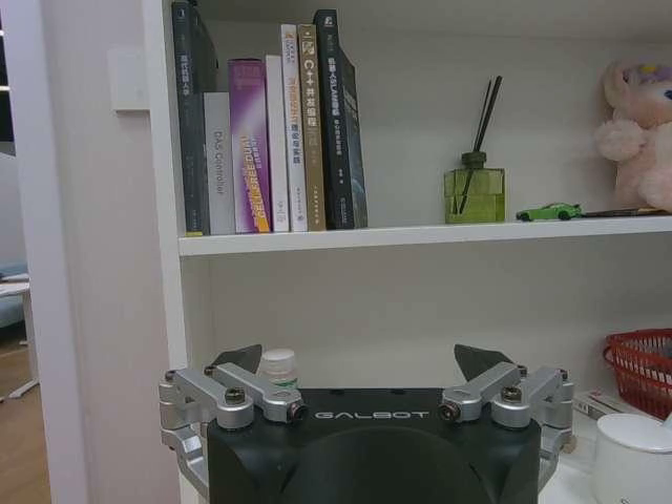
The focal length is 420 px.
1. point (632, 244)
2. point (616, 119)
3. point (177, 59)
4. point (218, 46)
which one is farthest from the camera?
point (632, 244)

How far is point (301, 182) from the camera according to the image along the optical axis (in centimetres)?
48.1

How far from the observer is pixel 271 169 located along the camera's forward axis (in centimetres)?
48.8

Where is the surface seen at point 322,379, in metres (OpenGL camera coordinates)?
(-0.026, -0.209, -0.705)

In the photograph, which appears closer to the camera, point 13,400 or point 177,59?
point 177,59

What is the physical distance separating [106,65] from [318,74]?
35.6cm

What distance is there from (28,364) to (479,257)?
389.4 cm

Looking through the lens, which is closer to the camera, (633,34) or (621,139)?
(621,139)

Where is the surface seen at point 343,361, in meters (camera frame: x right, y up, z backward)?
(0.010, -0.179, -0.709)

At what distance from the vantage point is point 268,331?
2.234 ft

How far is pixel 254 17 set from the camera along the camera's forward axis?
61.7 centimetres

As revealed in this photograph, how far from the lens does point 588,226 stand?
0.49 meters

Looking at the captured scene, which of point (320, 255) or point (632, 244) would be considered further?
point (632, 244)

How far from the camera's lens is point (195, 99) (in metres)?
0.47

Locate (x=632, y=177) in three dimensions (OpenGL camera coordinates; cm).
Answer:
(49.5, 13.3, -68.8)

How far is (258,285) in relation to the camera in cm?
67.2

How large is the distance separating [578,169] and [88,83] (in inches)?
32.99

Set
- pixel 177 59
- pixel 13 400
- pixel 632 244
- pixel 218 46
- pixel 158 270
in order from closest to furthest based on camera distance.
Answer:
pixel 177 59, pixel 158 270, pixel 218 46, pixel 632 244, pixel 13 400

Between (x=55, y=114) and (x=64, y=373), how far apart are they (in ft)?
1.28

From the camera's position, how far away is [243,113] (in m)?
0.48

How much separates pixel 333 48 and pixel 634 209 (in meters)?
0.56

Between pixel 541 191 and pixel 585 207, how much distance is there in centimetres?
10.0

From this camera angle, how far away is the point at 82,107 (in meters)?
0.61
